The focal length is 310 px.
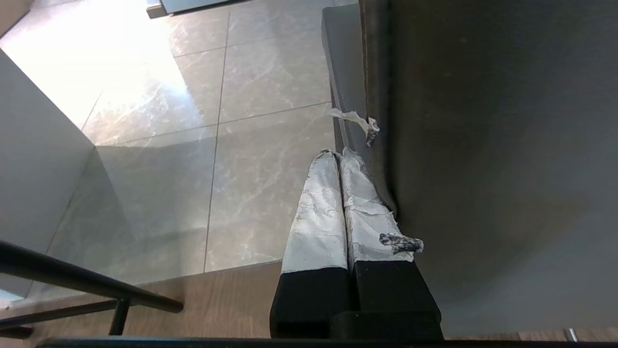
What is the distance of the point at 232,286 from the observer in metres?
0.838

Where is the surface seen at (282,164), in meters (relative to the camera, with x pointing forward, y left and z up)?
(1.084, 0.095, 0.045)

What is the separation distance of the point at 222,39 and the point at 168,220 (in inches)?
45.19

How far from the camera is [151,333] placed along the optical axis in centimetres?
78.2

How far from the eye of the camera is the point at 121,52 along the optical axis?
1787mm

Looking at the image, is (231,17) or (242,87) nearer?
(242,87)

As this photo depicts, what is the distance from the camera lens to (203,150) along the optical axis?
3.879ft

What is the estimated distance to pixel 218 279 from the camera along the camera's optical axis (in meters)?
0.856

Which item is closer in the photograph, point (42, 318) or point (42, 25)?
point (42, 318)

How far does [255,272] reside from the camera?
85.5 cm

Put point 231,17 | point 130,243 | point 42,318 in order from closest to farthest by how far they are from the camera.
1. point 42,318
2. point 130,243
3. point 231,17

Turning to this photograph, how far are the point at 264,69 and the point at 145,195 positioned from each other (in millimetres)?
776

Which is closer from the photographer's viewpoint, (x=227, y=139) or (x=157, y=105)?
(x=227, y=139)

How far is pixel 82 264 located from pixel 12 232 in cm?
20.0

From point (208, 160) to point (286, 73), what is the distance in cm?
56.4

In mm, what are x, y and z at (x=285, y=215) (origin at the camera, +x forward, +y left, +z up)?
(954, 75, -114)

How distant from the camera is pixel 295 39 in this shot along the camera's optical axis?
1610 mm

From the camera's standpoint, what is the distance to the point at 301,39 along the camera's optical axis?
160.3 centimetres

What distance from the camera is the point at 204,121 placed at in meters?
1.291

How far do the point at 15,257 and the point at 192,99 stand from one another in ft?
3.496

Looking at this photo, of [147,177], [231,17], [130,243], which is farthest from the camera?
[231,17]

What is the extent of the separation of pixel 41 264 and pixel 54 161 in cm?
77.6

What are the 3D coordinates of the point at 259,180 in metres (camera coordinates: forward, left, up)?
(1.054, 0.172, -0.008)
